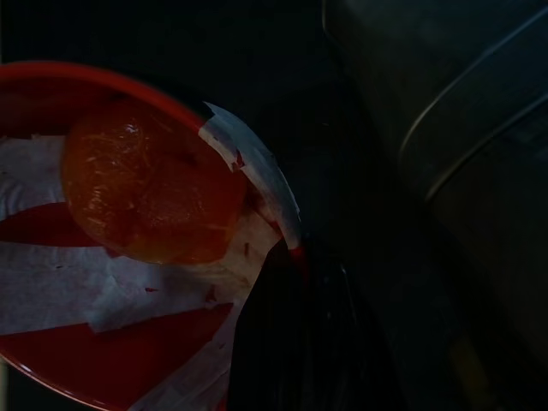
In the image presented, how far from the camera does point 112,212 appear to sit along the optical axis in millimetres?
118

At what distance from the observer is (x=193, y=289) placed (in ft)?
0.510

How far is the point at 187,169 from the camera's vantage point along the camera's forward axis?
0.116m

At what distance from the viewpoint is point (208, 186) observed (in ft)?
0.386

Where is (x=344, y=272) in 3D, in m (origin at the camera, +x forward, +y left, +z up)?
(0.079, -0.016, -0.015)

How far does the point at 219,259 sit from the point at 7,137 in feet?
0.282

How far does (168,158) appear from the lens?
115mm

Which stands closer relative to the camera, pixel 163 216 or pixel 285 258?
pixel 285 258

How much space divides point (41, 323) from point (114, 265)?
0.034 meters

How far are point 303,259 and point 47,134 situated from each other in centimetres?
10.1

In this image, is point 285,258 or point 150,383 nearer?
point 285,258

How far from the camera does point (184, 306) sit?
0.156 metres

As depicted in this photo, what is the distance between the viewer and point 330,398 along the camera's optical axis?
6.4 centimetres

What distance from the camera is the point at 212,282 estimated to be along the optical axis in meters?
0.155

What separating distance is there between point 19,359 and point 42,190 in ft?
0.209

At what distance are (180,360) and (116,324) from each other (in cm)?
3.3

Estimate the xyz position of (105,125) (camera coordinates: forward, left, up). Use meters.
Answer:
(0.108, 0.054, 0.026)

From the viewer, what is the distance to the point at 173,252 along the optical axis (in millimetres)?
123

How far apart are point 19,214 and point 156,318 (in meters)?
0.070

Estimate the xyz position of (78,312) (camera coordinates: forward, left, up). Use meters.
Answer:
(0.144, 0.083, -0.045)
